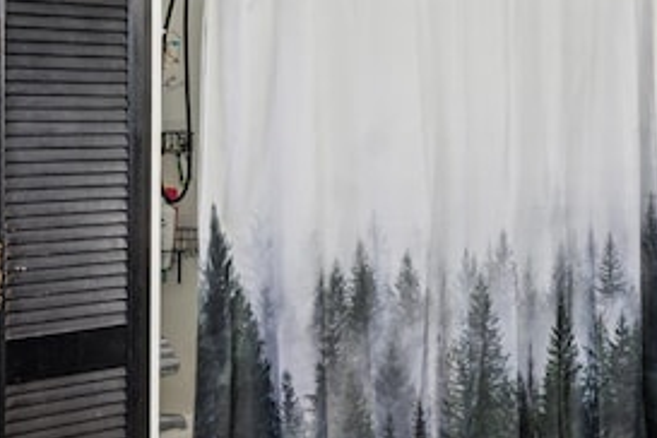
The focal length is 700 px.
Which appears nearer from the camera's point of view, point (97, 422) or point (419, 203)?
point (97, 422)

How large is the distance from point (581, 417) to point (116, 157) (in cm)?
167

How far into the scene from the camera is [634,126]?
2.24 meters

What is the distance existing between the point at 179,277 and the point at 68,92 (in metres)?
1.03

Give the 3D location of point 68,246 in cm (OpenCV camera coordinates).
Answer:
(-58, 5, 163)

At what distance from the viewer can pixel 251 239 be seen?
196 cm

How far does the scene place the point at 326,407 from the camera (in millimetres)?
2053

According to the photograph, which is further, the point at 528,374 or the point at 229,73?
the point at 528,374

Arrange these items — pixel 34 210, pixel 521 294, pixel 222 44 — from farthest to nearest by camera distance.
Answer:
pixel 521 294 > pixel 222 44 > pixel 34 210

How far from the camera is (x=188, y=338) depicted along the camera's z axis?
8.34 ft

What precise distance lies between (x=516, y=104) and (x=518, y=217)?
358 millimetres

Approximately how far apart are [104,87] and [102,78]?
23 millimetres

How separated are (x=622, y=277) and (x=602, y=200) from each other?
0.26m

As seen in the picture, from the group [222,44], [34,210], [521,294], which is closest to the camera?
[34,210]

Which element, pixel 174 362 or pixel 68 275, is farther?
pixel 174 362

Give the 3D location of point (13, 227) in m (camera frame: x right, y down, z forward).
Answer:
(-0.68, 0.01, 1.58)

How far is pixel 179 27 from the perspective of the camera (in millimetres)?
2263

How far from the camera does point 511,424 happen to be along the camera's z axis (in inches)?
87.6

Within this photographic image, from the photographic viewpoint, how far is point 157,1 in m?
1.67

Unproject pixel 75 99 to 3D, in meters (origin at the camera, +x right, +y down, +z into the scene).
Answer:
(-0.57, -0.28, 1.60)

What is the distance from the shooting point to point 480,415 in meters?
2.21

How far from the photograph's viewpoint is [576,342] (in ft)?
7.50

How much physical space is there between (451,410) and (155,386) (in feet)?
2.98
